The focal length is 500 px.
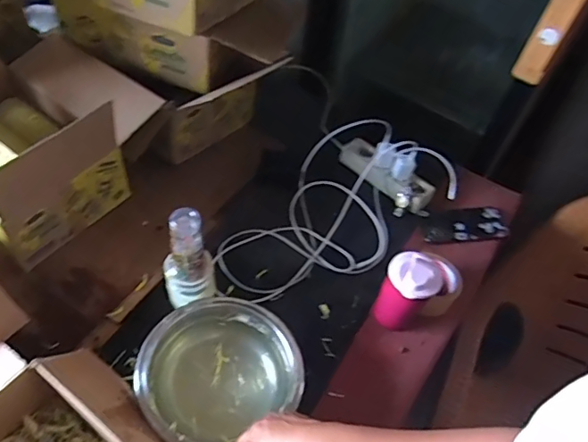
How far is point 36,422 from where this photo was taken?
26.46 inches

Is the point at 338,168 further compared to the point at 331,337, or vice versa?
the point at 338,168

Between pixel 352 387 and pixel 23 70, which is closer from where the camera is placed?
pixel 352 387

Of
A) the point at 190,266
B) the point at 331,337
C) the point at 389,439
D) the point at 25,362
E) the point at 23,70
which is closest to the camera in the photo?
the point at 389,439

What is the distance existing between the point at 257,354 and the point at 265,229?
0.258 metres

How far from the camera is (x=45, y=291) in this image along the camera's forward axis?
0.811m

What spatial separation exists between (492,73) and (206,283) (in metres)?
0.825

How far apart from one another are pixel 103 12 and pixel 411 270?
728 millimetres

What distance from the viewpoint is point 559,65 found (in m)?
1.149

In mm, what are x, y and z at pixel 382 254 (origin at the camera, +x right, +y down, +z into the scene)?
(156, 60, 907)

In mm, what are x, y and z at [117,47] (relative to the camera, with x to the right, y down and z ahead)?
(-349, -342, 968)

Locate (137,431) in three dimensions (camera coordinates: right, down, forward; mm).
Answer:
(-192, 259, 606)

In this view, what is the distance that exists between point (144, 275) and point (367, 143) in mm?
516

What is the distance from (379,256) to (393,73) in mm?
569

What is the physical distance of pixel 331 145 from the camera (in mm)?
1077

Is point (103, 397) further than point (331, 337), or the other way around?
point (331, 337)

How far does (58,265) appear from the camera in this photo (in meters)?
0.861

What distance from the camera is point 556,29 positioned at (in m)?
0.841

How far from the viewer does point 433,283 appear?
74.9 centimetres

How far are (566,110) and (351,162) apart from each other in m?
0.635

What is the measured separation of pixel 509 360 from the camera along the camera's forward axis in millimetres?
1252

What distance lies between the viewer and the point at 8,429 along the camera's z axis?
2.145 feet

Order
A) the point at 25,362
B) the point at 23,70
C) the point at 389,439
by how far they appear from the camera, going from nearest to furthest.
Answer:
1. the point at 389,439
2. the point at 25,362
3. the point at 23,70
